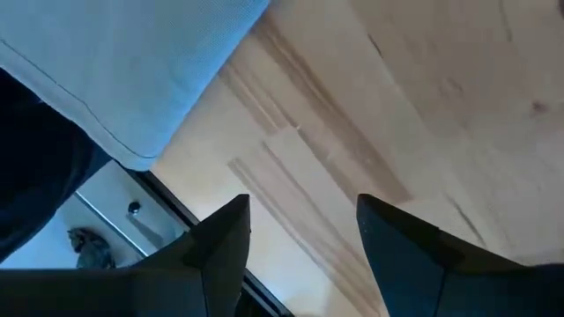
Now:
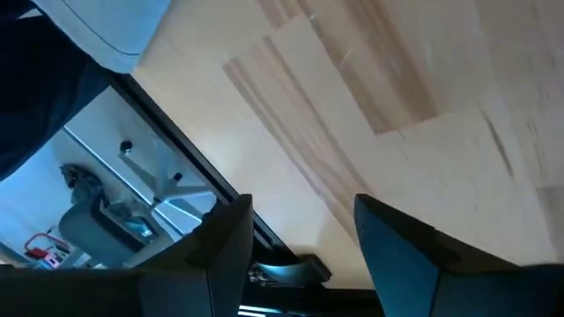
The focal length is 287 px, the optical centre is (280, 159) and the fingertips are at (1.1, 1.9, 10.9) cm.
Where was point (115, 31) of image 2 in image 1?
[138, 141]
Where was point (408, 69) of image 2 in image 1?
[380, 164]
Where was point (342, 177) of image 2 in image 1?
[337, 250]
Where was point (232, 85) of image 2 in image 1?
[235, 177]
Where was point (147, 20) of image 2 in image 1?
[163, 133]
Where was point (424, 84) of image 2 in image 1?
[395, 175]
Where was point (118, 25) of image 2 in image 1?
[141, 137]
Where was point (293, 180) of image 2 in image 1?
[294, 253]
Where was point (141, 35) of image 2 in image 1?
[158, 144]
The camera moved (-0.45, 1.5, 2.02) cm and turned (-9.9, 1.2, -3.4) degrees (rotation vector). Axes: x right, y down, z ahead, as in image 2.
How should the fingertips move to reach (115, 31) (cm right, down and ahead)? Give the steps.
In image 1: (138, 141)
Lens distortion: small
With the camera's turn undone = (138, 141) rotated by (9.9, -1.2, 3.4) degrees = (129, 81)
Parallax in y = 81 - 31 = 50 px
Pixels from centre = 81 - 159 = -78 px
Depth = (focal length · move down - pixels from centre · move ahead) / parallax = (287 · 1.5 - (-78) · 2.02) / 50 = (430.5 - (-157.56)) / 50 = 588.06 / 50 = 11.8 cm
Right of the camera ≈ -6.9 cm
Down from the camera ≈ -5.4 cm
Offset = (right, down, depth) - fingertips = (-6.9, -5.4, 11.8) - (1.1, 1.9, 10.9) = (-8.0, -7.3, 0.9) cm
Between the fingers? no
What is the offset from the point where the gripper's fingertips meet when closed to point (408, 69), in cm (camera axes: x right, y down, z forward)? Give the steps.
In image 1: (380, 164)
Lens distortion: small
With the camera's turn undone = (380, 164) rotated by (9.9, -1.2, 3.4) degrees = (375, 120)
Parallax in y = 120 - 69 = 51 px
Pixels from centre = 120 - 159 = -39 px
Depth = (focal length · move down - pixels from centre · move ahead) / parallax = (287 · 1.5 - (-39) · 2.02) / 51 = (430.5 - (-78.78)) / 51 = 509.28 / 51 = 10.0 cm
Right of the camera = (x - centre x) · depth / focal length = (408 - 280) · 10.0 / 287 = 4.5 cm
Down from the camera = (y - centre y) · depth / focal length = (69 - 159) · 10.0 / 287 = -3.1 cm
Offset = (right, down, depth) - fingertips = (4.5, -3.1, 10.0) - (1.1, 1.9, 10.9) = (3.4, -5.0, -0.9) cm
Between the fingers? no
